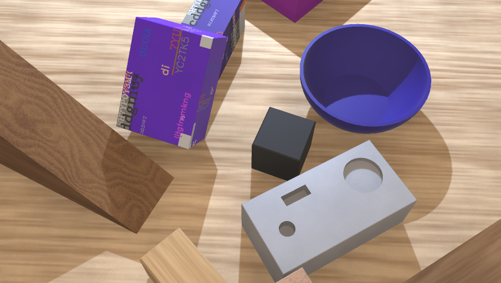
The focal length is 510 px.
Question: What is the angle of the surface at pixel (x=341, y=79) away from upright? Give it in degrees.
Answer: 89

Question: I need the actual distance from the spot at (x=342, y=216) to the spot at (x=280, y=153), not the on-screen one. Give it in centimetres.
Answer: 7.0

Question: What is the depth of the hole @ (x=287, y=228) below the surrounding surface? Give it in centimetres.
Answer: 0.9

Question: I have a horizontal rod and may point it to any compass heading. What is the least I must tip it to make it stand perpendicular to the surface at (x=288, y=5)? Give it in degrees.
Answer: 0

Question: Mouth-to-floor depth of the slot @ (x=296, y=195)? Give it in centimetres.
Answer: 0.9

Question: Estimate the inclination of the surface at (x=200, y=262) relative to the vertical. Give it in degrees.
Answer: 90

